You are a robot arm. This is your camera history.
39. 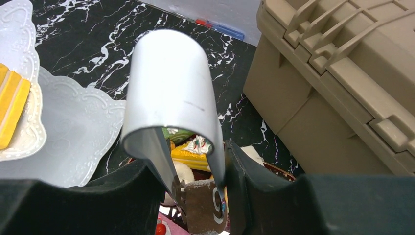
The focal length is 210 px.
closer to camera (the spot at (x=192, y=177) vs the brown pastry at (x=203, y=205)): The brown pastry at (x=203, y=205)
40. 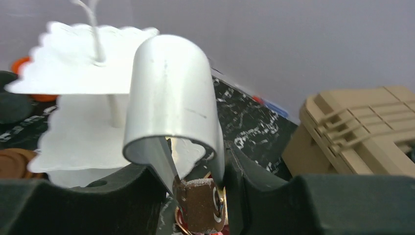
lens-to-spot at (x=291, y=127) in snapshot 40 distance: 0.606 m
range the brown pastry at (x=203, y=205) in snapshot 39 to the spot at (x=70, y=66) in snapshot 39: 0.383 m
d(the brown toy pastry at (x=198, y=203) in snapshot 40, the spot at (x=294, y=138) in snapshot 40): 0.393 m
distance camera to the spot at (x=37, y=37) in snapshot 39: 0.400 m
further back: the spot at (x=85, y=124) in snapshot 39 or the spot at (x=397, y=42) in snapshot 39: The spot at (x=85, y=124) in snapshot 39
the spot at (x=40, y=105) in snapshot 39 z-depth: 0.178 m
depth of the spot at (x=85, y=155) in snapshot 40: 0.310 m
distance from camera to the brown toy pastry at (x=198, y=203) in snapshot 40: 0.115 m
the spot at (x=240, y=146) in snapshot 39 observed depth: 0.345 m
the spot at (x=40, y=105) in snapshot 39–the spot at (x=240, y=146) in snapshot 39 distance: 0.263 m
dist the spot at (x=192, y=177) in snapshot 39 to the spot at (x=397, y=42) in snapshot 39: 0.245 m
